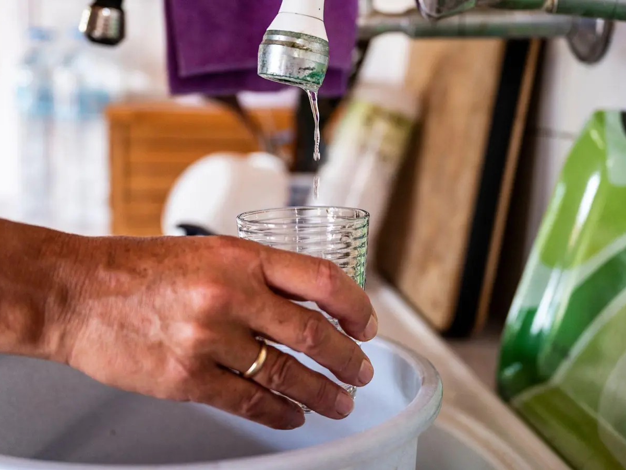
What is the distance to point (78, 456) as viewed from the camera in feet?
1.45

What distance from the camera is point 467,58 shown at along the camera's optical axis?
2.59 feet

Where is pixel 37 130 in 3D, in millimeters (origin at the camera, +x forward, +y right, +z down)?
(2527, -1048, -398)

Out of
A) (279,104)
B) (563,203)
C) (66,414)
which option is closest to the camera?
(66,414)

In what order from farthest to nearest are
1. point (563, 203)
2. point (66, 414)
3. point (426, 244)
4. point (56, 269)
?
point (426, 244), point (563, 203), point (66, 414), point (56, 269)

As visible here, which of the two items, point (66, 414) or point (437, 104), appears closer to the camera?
point (66, 414)

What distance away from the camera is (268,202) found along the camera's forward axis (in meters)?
0.94

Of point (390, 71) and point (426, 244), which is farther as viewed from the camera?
point (390, 71)

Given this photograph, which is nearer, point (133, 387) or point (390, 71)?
point (133, 387)

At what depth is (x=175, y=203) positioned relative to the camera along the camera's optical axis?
3.44 feet

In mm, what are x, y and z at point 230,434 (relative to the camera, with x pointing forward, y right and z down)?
(462, -58, 140)

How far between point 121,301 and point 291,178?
79 centimetres

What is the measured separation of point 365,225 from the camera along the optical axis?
1.20 feet

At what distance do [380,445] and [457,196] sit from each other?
0.50 m

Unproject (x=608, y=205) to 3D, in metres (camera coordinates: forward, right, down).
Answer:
(0.51, 0.23, -0.02)

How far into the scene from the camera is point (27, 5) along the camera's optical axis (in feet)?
8.26

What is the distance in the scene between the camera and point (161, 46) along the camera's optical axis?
2555mm

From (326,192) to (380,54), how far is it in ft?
2.04

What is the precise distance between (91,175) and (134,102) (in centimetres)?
40

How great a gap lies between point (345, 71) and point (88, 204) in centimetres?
210

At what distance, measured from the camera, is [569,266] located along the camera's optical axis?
0.53 m

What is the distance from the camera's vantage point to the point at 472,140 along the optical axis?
715 mm
